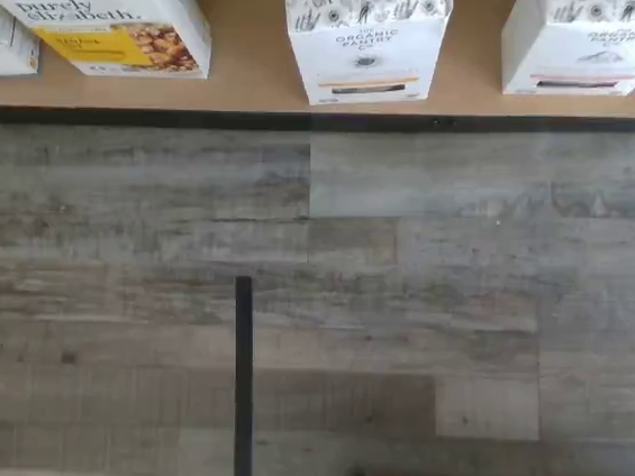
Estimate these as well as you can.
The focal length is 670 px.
From the viewpoint of this photo, the surface at 124,461 is 744mm away.
Between the surface at 427,129 and the surface at 329,64, the greater distance from the camera belongs to the surface at 427,129.
From the surface at 124,461 to the surface at 427,129 it is 495mm.
The depth of the surface at 277,131 is 773mm.
The distance from the camera to the surface at 477,113 is 687mm.
The distance separating the surface at 277,131 and the surface at 111,467 is roughly 415mm.
Relative to the camera, the surface at 111,467 sits at a depth of 745mm.
From the lens, the surface at 570,397 is about 709mm away.
